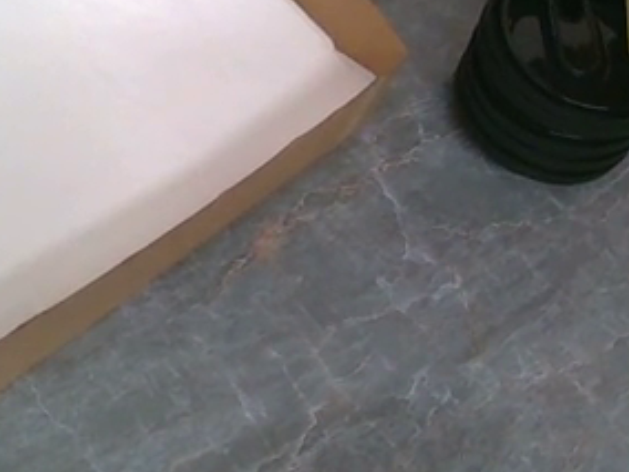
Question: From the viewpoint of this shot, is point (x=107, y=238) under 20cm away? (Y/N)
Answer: N

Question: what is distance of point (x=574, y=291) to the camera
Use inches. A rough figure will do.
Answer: About 16in

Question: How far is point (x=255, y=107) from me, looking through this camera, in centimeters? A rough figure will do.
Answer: About 36cm

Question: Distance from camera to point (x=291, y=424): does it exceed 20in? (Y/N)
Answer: N

